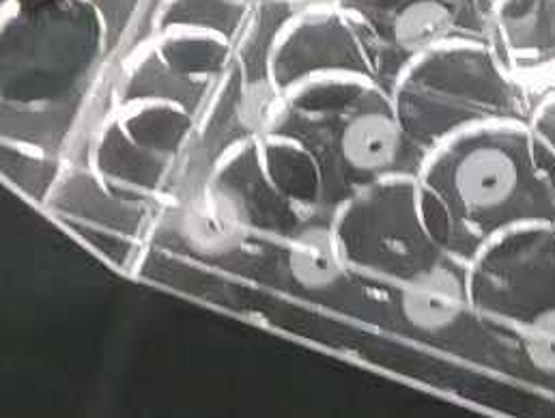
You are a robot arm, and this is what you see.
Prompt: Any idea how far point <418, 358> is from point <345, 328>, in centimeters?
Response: 1.5 cm

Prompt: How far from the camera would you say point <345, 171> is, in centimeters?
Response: 24.9 cm

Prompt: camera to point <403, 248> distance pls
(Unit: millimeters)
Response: 239 mm

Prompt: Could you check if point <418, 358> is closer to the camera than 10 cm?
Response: Nope

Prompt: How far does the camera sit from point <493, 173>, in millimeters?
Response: 238 mm

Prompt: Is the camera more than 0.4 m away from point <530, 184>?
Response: Nope

